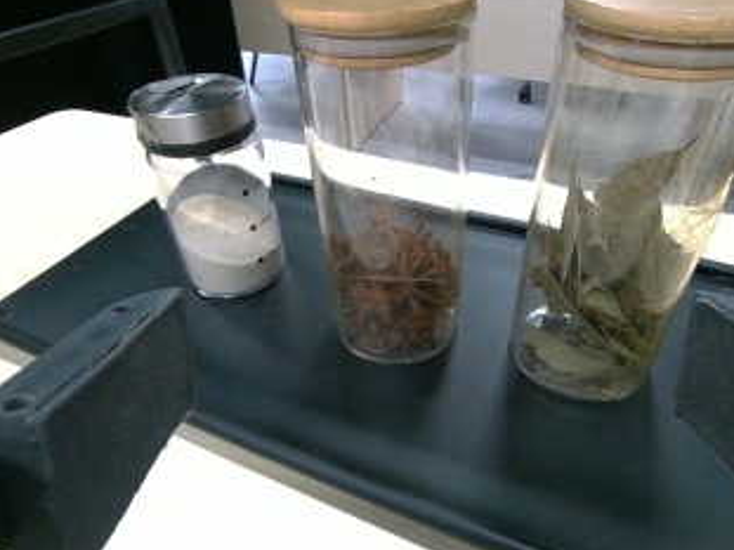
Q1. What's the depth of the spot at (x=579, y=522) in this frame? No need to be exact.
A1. 184mm

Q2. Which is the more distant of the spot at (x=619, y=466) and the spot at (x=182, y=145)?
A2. the spot at (x=182, y=145)

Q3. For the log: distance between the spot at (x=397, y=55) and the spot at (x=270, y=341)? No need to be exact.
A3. 160mm

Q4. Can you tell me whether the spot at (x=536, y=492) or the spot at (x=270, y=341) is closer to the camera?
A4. the spot at (x=536, y=492)

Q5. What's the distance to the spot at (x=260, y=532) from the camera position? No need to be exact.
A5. 198mm

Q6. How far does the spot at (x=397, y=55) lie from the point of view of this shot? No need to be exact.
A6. 158mm

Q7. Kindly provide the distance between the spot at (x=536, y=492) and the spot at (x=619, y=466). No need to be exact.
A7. 36mm

